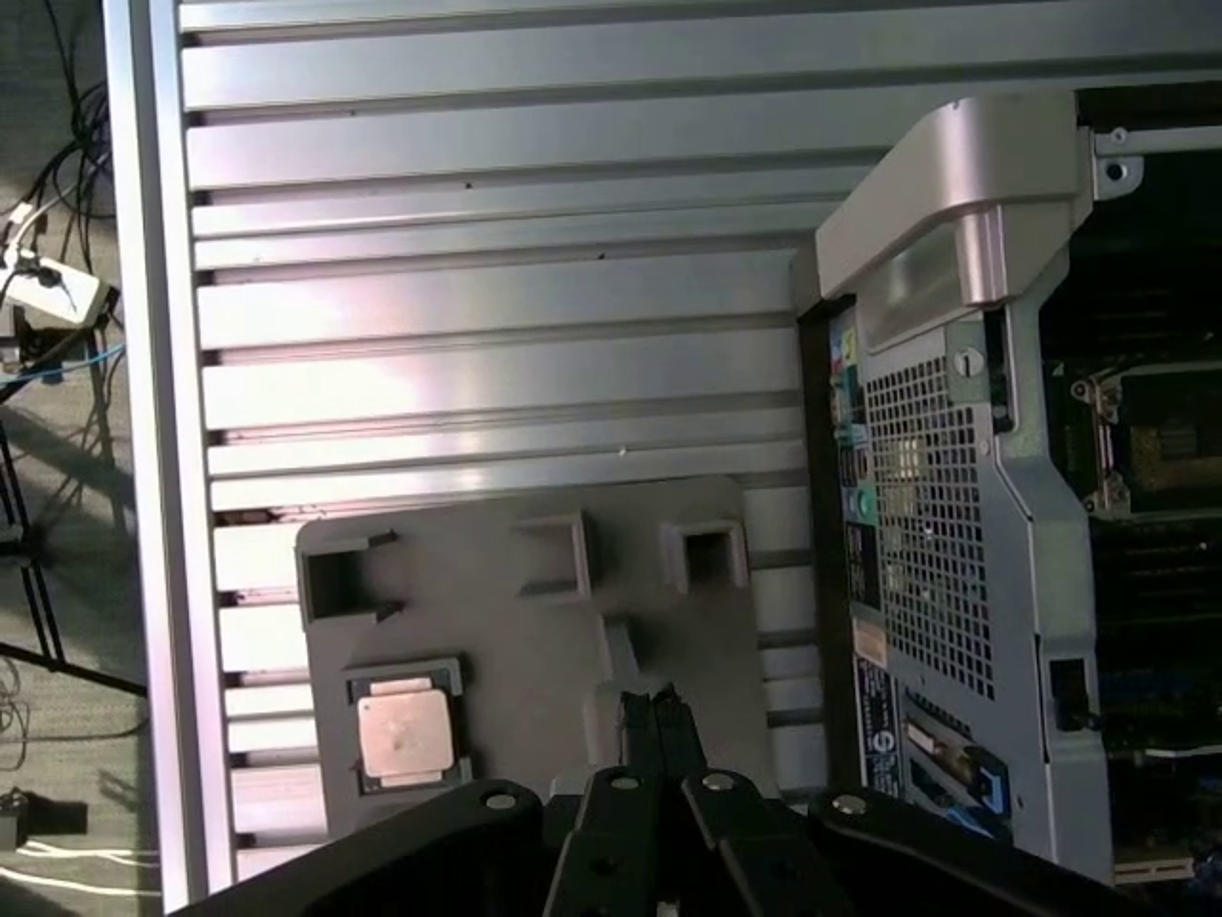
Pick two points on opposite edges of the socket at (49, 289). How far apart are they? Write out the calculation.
Physical size ~ 7.8 cm
Edge pixels: (41, 311), (59, 264)
Size in pixels = sqrt((59 - 41)**2 + (311 - 264)**2) = 50 px
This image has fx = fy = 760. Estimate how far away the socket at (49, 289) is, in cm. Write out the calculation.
Distance = focal length * physical size / size in pixels = 760 * 7.8 / 50 = 118.6 cm
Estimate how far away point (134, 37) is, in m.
0.376
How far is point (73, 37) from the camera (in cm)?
121.4
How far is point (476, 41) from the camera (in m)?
0.377
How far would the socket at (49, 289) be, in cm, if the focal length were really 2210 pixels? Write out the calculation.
Distance = focal length * physical size / size in pixels = 2210 * 7.8 / 50 = 344.8 cm
